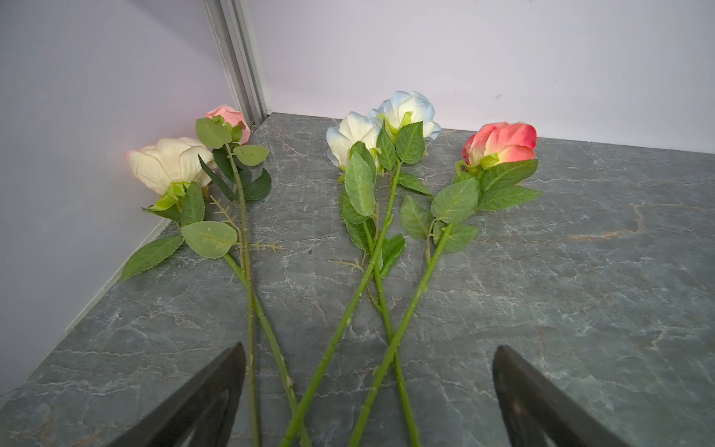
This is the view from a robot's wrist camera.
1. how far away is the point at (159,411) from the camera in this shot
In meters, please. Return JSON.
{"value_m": 0.065}
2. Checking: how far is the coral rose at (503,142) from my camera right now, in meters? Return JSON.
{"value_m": 0.269}
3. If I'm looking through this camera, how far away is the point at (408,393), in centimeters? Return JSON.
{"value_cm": 16.1}
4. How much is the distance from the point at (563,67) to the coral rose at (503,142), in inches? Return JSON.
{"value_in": 7.2}
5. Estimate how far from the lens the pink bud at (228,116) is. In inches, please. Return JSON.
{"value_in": 12.8}
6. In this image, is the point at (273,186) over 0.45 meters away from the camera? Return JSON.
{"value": false}
